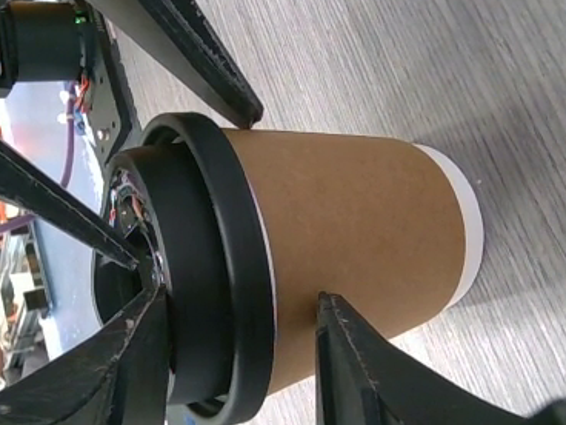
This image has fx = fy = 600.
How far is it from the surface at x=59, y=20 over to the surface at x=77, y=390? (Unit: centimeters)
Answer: roughly 44.9cm
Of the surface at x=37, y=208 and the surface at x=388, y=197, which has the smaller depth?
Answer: Closer: the surface at x=37, y=208
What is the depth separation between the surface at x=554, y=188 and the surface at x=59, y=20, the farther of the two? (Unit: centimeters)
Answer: The surface at x=59, y=20 sits 29.3cm further back.
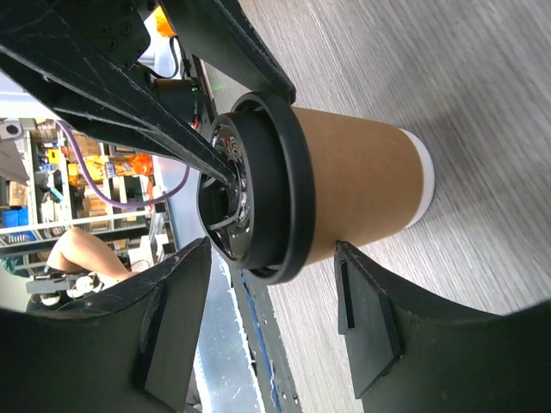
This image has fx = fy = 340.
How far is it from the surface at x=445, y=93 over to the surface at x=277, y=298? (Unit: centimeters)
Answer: roughly 26.8cm
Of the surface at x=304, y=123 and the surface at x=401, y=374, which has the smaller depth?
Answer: Closer: the surface at x=401, y=374
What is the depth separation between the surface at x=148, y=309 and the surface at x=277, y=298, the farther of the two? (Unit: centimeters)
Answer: The surface at x=277, y=298 sits 29.0cm further back.
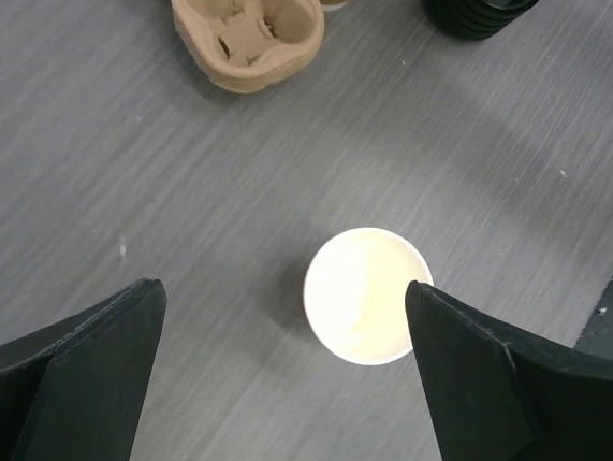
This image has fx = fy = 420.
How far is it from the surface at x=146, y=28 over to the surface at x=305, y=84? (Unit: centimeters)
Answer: roughly 14.8cm
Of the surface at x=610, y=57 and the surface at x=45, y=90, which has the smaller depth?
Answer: Closer: the surface at x=45, y=90
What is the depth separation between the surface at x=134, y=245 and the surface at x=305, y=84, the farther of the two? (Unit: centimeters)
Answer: The surface at x=305, y=84 sits 5.2cm further back.
